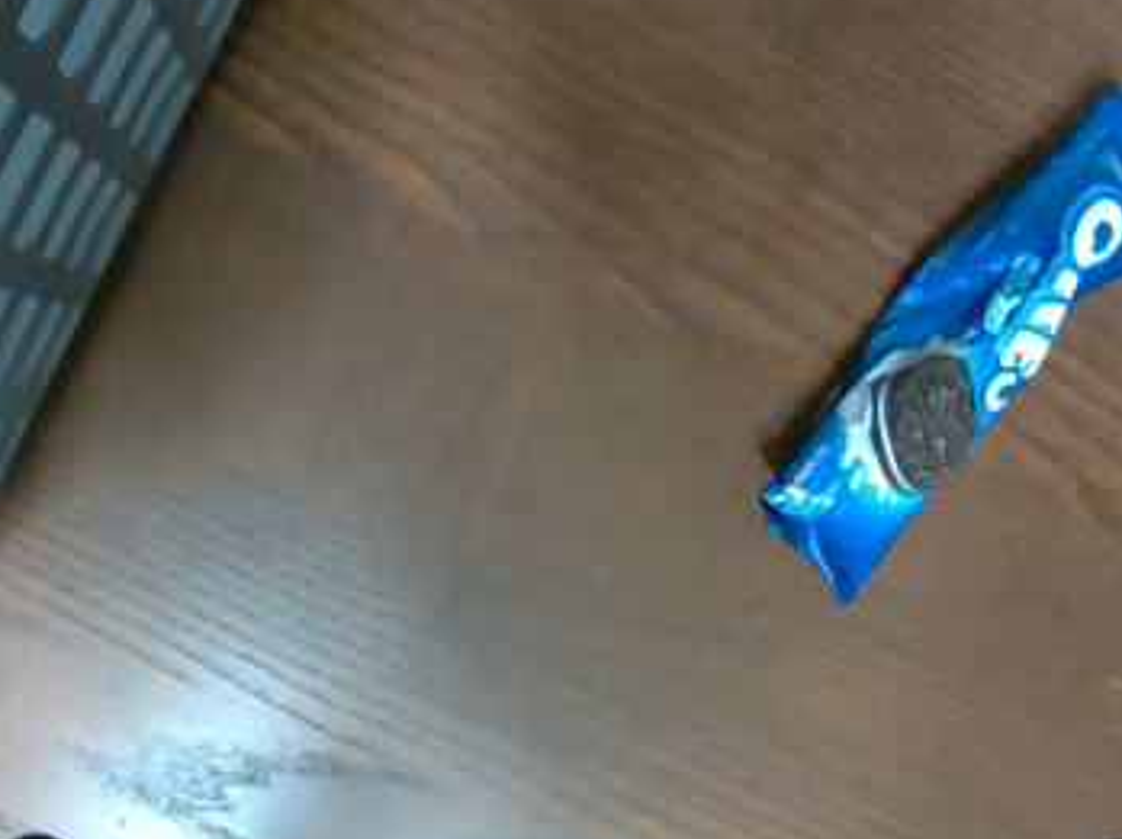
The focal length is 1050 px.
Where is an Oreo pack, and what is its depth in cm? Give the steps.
Location: (1081, 226)
Edge pixels: (912, 281), (1024, 387)
Size in the image = √((1024 − 912)² + (387 − 281)²) = 154 px
Physical size ≈ 5.3 cm
Depth = focal length × physical size ÷ size in the image = 1050 × 5.3 ÷ 154 = 36.1 cm
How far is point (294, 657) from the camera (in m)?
0.363
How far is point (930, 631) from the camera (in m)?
0.390
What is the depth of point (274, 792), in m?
0.366
